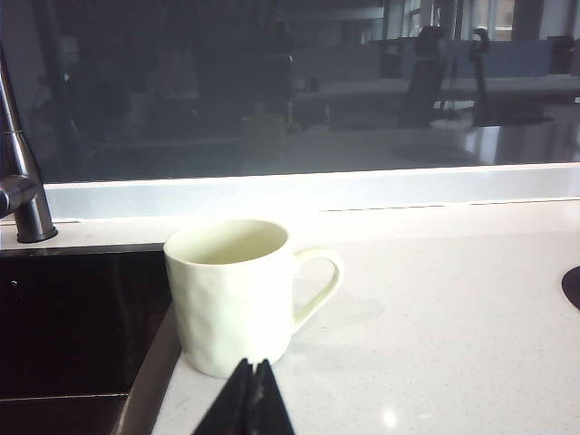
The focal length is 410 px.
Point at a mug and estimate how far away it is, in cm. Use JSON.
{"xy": [232, 267], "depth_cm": 25.5}
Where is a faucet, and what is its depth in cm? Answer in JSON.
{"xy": [23, 197], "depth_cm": 51.0}
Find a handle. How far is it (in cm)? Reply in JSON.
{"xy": [304, 313], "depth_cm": 31.4}
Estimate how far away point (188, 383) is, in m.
0.287
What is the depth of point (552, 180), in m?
0.633
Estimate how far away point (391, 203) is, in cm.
62.8
